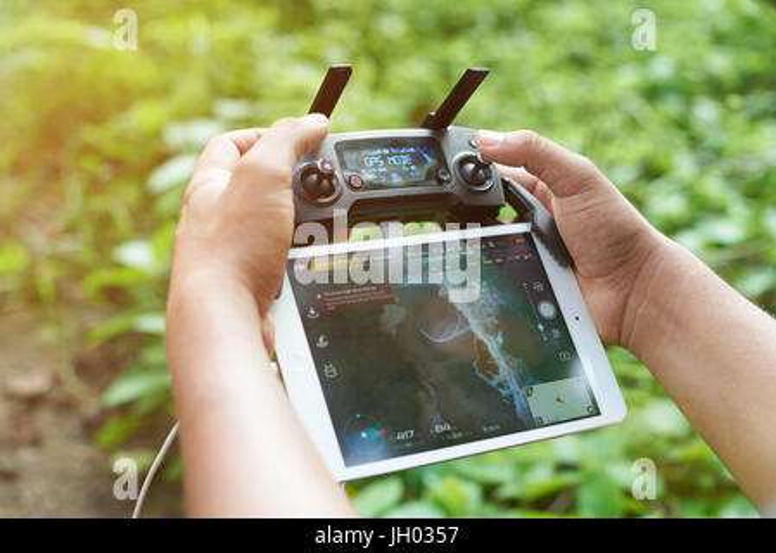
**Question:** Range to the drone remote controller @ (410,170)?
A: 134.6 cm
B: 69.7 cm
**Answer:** B

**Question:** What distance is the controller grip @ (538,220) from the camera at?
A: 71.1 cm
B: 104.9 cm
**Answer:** A

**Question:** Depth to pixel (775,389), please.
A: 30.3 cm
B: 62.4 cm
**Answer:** B

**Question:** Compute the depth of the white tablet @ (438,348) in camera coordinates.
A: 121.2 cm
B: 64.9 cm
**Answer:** B

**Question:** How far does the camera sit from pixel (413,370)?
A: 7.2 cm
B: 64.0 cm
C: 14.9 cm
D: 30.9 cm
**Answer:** B

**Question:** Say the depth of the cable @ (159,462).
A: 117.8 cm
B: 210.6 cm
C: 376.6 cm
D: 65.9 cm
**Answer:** D

